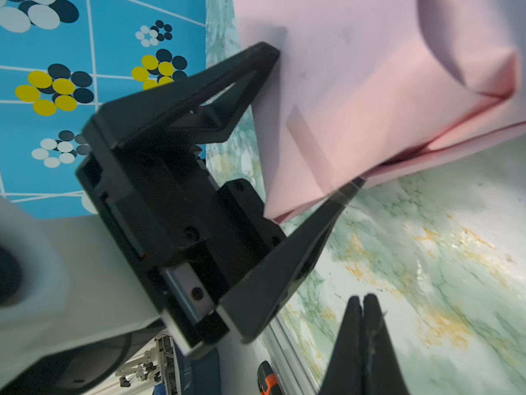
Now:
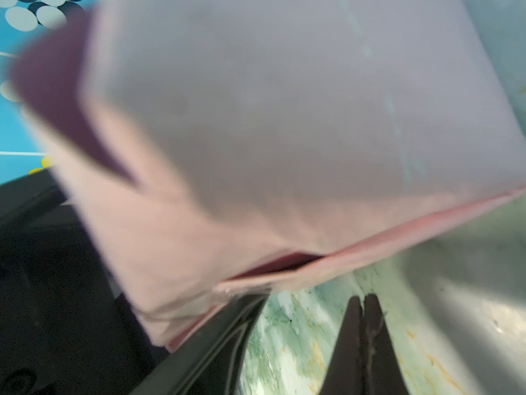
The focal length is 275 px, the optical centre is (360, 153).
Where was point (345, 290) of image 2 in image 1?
[389, 193]
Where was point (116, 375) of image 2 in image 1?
[233, 241]
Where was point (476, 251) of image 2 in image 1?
[512, 157]
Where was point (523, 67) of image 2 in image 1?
out of view
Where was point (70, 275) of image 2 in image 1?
[185, 171]
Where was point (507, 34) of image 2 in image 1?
out of view
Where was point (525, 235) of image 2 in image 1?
out of view
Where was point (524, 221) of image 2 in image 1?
out of view
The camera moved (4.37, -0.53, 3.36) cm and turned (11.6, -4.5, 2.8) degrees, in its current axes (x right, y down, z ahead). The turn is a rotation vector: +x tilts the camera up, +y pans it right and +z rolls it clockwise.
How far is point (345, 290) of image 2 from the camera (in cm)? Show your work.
Same point in image 1: (389, 193)
Lens distortion: small, but non-square pixels can throw off triangulation
Depth by eye ≈ 14.1 cm
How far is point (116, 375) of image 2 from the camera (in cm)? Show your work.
Same point in image 1: (233, 241)
Lens distortion: small, but non-square pixels can throw off triangulation
Depth by eye ≈ 11.2 cm
